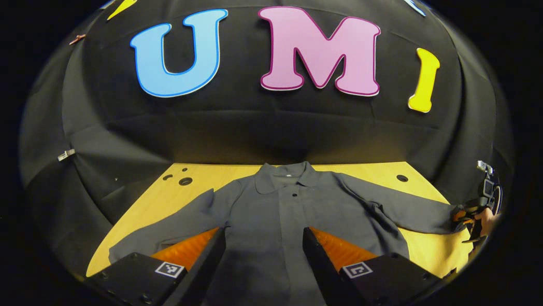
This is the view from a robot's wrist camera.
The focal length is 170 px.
Would you say the wooden table at (182,174) lies more than 1 metre from where the camera is? Yes or no?

No.

Camera distance of the garment at (265,225)? Answer in metres. Roughly is fine. Digits only.

0.36

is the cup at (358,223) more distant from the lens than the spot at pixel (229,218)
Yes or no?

Not visible.

